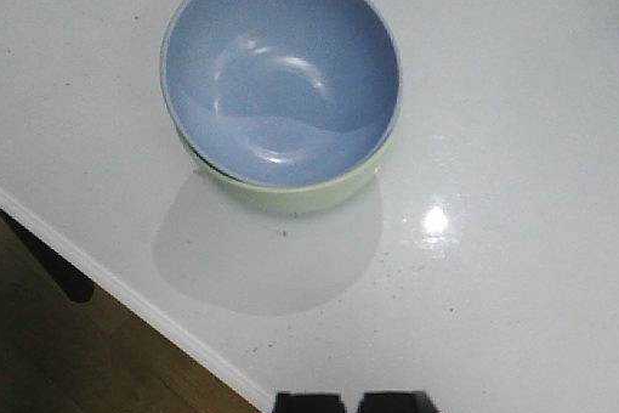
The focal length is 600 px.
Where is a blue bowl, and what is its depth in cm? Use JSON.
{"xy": [280, 86], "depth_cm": 38.9}
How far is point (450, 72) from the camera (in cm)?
43.9
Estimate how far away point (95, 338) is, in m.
1.16
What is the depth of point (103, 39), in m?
0.46
